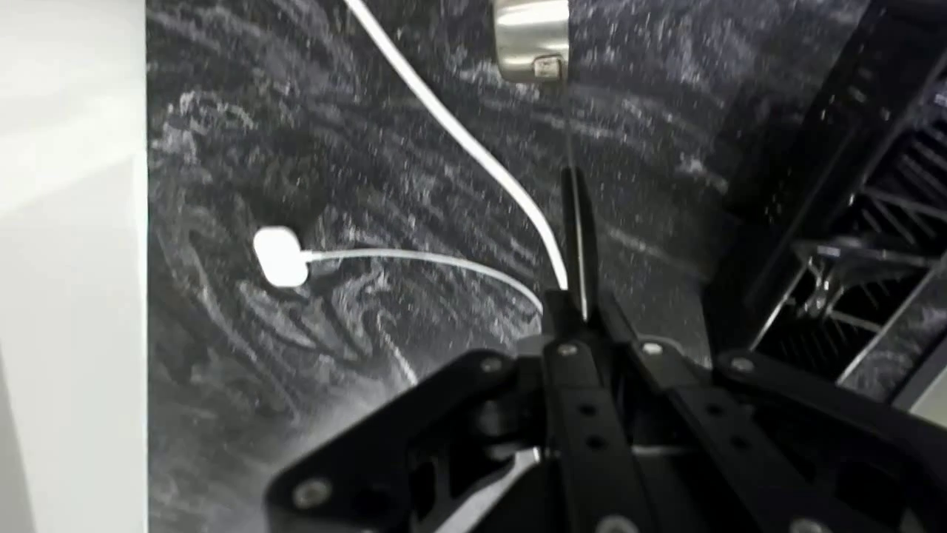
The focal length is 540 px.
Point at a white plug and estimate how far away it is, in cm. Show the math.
Pixel: (284, 263)
Edge pixels: (269, 226), (293, 287)
Span in the image = √((293 − 269)² + (287 − 226)²) = 66 px
Real span ≈ 6.7 cm
Distance = focal length × real span / span in the image = 540 × 6.7 / 66 = 54.8 cm
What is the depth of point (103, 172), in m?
0.538
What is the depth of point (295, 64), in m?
0.431
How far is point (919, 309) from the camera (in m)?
0.409
